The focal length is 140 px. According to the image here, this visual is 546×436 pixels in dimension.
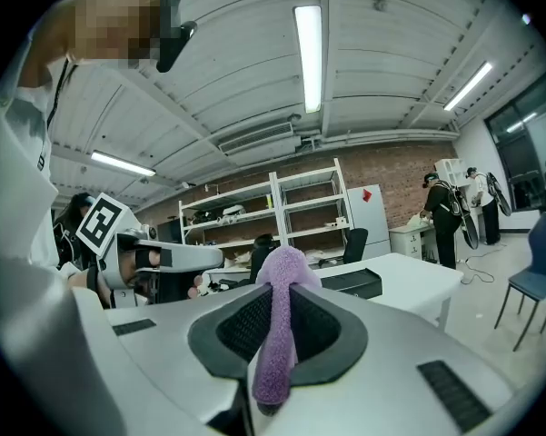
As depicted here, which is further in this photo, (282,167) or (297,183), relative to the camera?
(282,167)

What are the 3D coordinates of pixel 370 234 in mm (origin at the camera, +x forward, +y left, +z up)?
(1727, -1415, -252)

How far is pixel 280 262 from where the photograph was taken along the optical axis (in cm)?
10.4

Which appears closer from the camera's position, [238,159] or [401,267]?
[401,267]

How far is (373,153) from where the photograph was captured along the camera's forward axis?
7.589 feet

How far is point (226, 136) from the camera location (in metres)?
2.27

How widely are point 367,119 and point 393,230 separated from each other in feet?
7.36

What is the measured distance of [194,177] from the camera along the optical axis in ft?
11.02

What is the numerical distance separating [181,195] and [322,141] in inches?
147.52

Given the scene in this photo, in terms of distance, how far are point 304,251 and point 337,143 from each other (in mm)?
2179

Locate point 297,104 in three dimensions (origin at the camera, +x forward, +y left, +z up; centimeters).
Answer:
(174.2, -36.0, 177.8)

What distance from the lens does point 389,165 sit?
221.5 centimetres

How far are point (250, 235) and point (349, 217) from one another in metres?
1.92

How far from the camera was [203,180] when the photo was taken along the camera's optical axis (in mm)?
3228

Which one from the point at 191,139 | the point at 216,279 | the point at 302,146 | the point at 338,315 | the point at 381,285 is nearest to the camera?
the point at 338,315

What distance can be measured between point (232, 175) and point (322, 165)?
202.1 cm

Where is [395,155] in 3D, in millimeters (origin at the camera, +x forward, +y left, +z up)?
(2175, -2644, 1356)

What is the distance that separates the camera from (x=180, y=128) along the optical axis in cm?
175.5

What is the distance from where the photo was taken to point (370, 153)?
2333 mm

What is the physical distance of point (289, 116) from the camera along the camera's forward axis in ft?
5.09

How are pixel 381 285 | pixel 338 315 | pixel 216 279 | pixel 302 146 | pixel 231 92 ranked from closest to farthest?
pixel 338 315
pixel 381 285
pixel 231 92
pixel 302 146
pixel 216 279

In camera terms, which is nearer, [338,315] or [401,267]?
[338,315]

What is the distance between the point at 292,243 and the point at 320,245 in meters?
0.54
